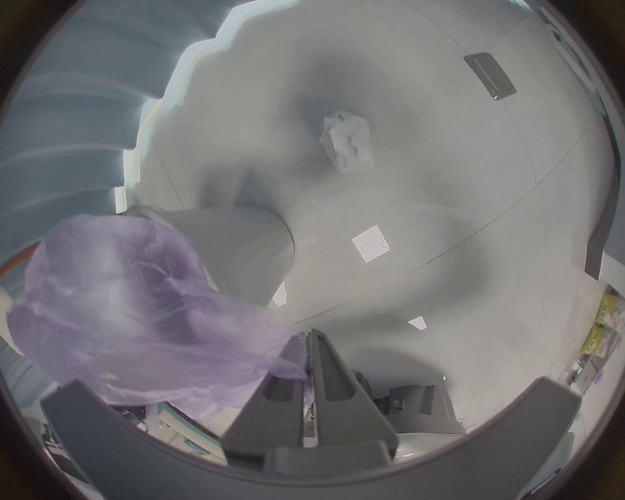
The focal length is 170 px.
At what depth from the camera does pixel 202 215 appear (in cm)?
16.2

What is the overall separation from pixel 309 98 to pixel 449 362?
2.502 feet

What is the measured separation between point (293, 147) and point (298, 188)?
0.08m

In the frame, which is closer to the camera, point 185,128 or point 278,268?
point 278,268

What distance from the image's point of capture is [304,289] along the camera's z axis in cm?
37.7

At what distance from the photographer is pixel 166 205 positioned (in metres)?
0.40

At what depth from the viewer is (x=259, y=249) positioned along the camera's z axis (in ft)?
0.67

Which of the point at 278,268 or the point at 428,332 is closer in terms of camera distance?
the point at 278,268

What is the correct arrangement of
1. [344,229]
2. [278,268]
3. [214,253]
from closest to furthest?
[214,253]
[278,268]
[344,229]

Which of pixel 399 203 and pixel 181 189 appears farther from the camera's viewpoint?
pixel 181 189

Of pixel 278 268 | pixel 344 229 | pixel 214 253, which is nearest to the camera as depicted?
pixel 214 253

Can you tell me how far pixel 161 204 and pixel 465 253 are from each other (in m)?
0.81

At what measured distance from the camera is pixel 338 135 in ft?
0.64

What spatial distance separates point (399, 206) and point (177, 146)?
570 millimetres

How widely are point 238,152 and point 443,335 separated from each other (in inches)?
25.99

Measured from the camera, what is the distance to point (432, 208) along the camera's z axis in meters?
0.27

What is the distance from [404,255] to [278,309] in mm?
322

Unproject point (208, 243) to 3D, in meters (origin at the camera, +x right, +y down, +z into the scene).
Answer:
(-0.089, -0.005, 0.132)

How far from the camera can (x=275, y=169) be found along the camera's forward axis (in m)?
0.31

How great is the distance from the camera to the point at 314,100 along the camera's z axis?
0.26 m

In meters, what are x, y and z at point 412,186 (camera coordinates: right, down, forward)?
(0.182, -0.114, 0.266)

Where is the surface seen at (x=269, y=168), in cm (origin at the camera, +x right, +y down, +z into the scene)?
(-8.6, -16.3, 31.4)

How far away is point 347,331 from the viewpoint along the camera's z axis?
38.9cm
